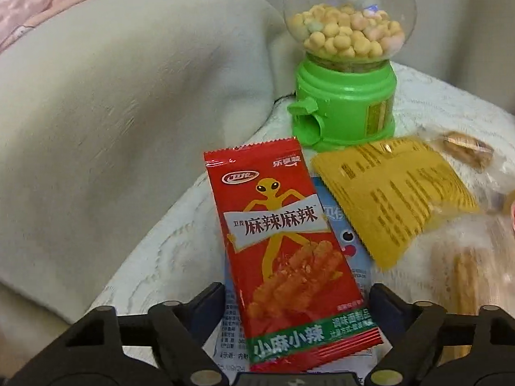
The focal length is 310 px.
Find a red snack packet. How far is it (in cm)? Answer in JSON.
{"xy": [304, 315], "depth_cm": 13.5}
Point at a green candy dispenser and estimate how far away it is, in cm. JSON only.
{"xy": [350, 11], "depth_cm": 15.0}
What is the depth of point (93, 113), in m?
0.125
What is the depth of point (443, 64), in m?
0.301
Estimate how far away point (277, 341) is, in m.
0.129
